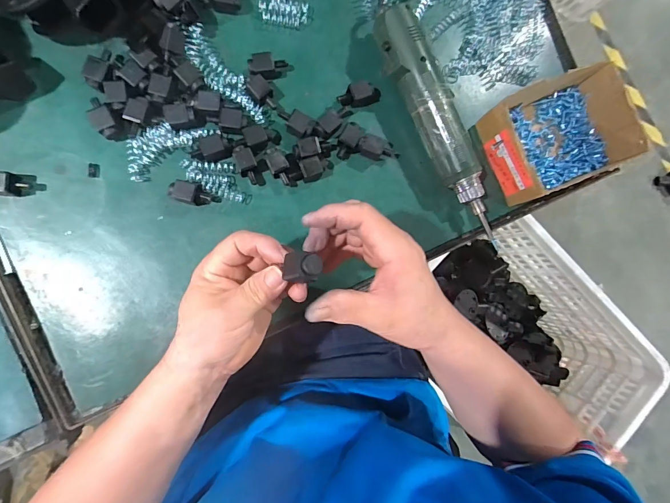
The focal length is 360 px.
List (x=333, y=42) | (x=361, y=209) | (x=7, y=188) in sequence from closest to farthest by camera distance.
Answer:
1. (x=361, y=209)
2. (x=7, y=188)
3. (x=333, y=42)

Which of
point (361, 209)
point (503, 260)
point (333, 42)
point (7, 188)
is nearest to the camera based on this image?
point (361, 209)

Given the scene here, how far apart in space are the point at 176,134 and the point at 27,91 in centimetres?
14.3

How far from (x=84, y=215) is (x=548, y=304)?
118.0 centimetres

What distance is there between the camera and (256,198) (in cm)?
36.0

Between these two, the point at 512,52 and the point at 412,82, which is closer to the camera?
the point at 412,82

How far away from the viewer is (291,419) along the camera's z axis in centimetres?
37.7

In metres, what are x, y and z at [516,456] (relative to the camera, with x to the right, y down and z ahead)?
(0.162, 0.183, 0.319)

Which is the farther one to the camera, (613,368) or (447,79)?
(613,368)

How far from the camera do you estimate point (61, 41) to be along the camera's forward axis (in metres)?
0.35

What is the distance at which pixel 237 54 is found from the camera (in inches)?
14.32

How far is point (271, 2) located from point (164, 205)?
0.23 metres

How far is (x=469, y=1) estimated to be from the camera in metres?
0.40

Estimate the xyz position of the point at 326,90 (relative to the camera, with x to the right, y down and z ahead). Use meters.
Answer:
(-0.009, -0.171, 0.377)

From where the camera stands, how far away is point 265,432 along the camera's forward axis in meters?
0.37

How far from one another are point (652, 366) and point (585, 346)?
0.20 m

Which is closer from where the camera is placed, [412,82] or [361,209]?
[361,209]

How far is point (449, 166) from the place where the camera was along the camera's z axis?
360 mm

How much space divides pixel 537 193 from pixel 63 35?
0.48 metres

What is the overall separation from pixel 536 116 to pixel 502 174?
87mm

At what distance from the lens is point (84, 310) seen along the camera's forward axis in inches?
13.24

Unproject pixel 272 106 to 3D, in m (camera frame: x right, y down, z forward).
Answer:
(-0.063, -0.147, 0.361)

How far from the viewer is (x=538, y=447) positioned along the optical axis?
0.31 m
